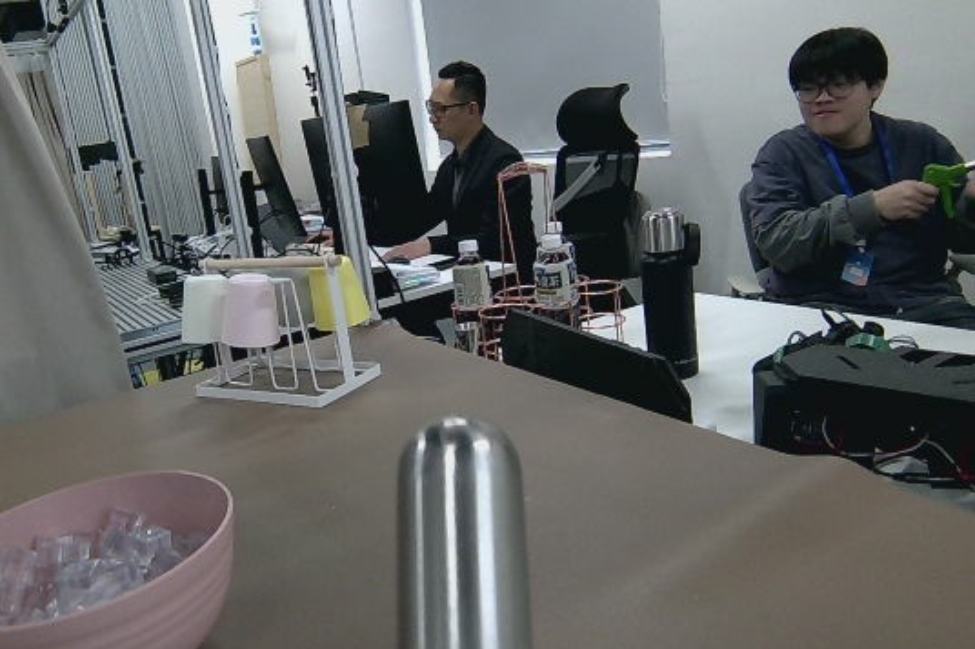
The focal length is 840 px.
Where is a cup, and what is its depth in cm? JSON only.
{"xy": [250, 302], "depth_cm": 106.2}
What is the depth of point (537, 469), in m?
0.764
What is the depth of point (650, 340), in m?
1.244
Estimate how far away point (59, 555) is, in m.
0.595
